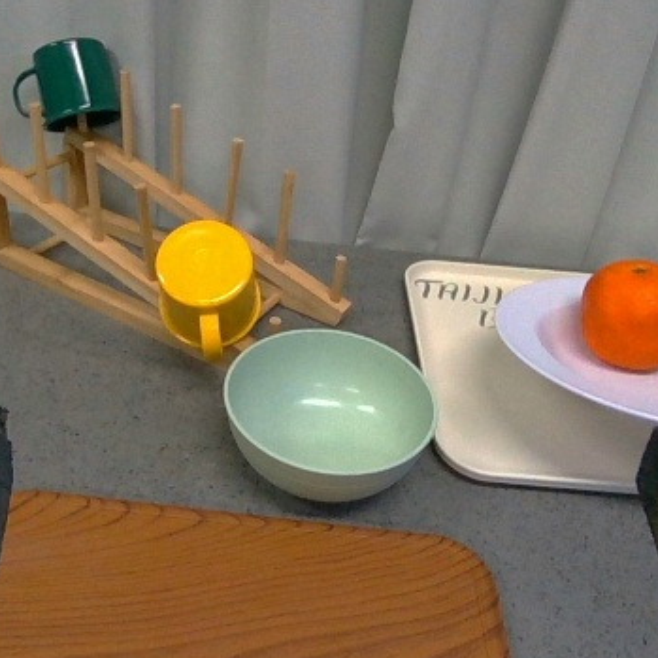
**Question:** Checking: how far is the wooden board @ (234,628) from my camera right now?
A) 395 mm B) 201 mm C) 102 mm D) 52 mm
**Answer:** A)

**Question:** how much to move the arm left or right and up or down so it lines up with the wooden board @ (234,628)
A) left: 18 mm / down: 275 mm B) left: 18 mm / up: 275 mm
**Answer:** A)

